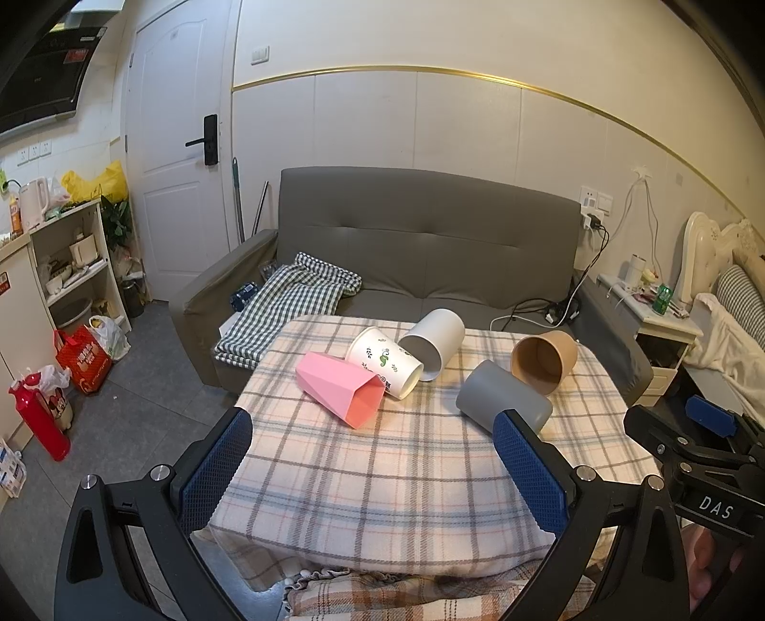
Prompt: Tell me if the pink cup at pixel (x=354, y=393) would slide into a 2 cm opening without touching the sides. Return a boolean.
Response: False

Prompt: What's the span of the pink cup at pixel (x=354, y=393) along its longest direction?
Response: Looks like 10.9 cm.

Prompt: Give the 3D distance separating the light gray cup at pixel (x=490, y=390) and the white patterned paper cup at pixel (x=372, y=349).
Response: Roughly 14.7 cm.

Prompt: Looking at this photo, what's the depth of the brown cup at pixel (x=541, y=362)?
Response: Close to 41.6 cm.

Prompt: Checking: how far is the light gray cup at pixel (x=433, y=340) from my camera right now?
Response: Looks like 36.5 cm.

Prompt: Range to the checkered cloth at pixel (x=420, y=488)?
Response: 25.9 cm.

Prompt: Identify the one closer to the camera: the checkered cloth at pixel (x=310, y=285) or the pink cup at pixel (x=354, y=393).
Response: The pink cup is in front.

